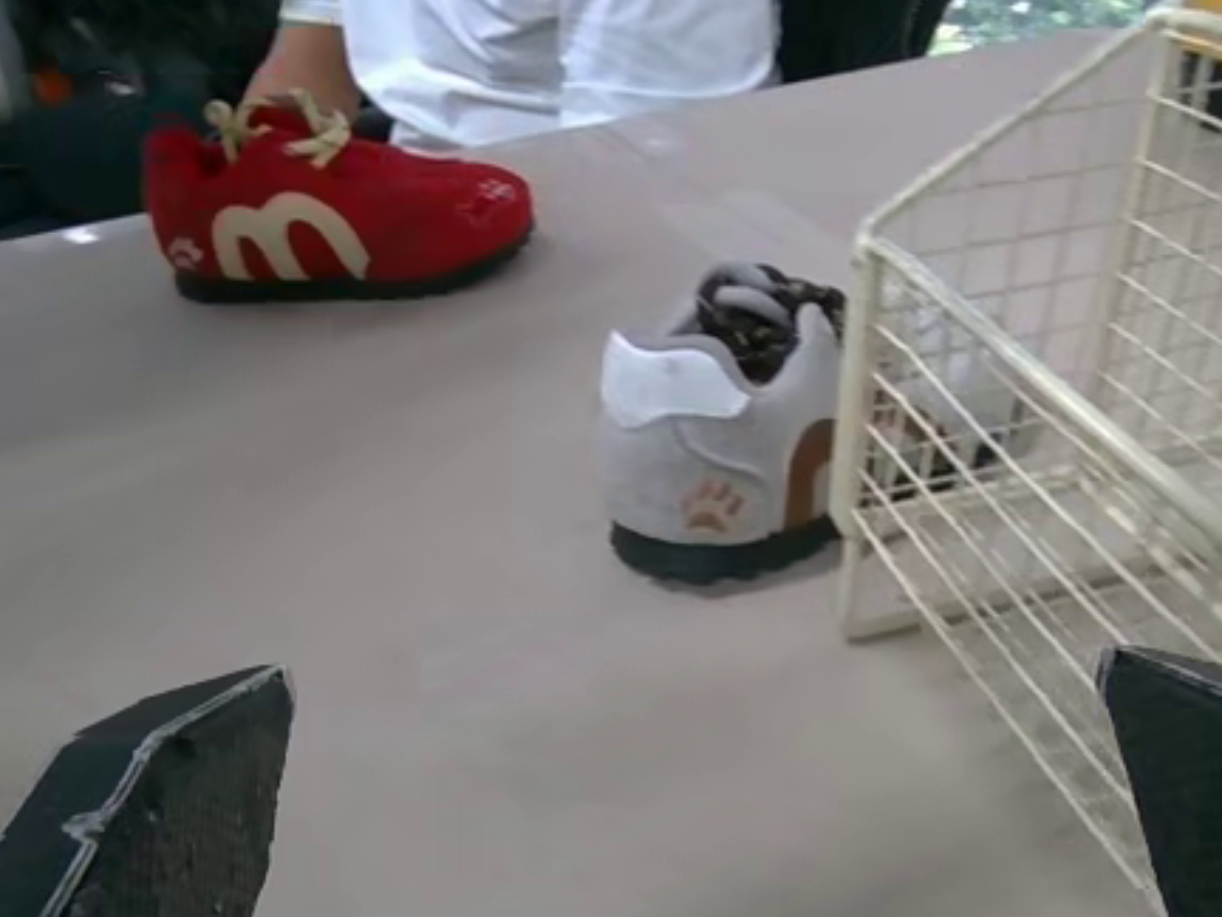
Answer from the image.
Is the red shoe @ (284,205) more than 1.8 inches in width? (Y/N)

Y

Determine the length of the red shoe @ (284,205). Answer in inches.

6.4

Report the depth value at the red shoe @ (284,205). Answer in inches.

17.6

